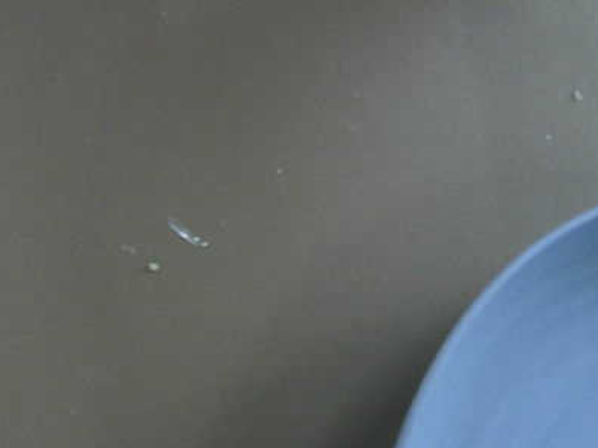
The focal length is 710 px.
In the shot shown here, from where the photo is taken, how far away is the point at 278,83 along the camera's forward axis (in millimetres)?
210

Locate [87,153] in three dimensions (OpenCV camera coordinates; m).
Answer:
(-0.055, -0.019, 0.190)

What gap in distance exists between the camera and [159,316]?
185 mm

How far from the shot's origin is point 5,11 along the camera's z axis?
0.192 metres

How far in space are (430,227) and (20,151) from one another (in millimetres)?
116

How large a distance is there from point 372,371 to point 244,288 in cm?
4.3

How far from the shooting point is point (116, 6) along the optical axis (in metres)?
0.201

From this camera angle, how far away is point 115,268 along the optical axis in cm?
18.4

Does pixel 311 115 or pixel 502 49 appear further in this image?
pixel 502 49

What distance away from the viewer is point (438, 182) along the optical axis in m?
0.218

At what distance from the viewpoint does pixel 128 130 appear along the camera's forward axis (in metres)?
0.194

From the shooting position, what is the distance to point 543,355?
0.194m

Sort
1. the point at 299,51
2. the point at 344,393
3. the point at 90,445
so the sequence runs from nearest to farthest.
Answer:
1. the point at 90,445
2. the point at 344,393
3. the point at 299,51

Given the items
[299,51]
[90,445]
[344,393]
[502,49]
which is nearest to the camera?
[90,445]

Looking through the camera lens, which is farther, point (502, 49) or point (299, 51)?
point (502, 49)

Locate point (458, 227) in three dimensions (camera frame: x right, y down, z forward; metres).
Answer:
(0.049, 0.001, 0.216)

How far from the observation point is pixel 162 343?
0.183m

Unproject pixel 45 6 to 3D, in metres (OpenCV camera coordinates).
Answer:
(-0.068, -0.058, 0.196)

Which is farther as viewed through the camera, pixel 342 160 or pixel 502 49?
pixel 502 49

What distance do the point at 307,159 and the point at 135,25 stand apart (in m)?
0.060

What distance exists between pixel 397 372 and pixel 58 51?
0.128 m

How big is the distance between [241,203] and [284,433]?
6.4 centimetres

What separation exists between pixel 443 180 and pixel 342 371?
6.7 centimetres
